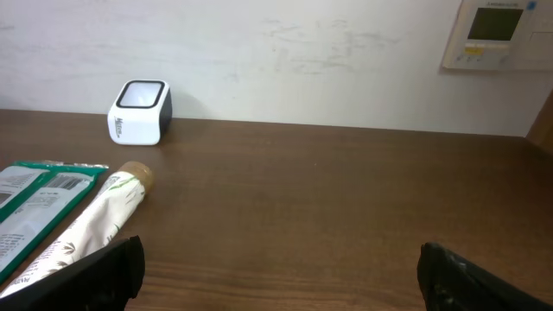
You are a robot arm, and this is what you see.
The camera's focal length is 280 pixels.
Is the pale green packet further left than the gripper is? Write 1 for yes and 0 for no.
1
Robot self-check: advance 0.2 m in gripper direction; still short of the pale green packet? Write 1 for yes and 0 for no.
1
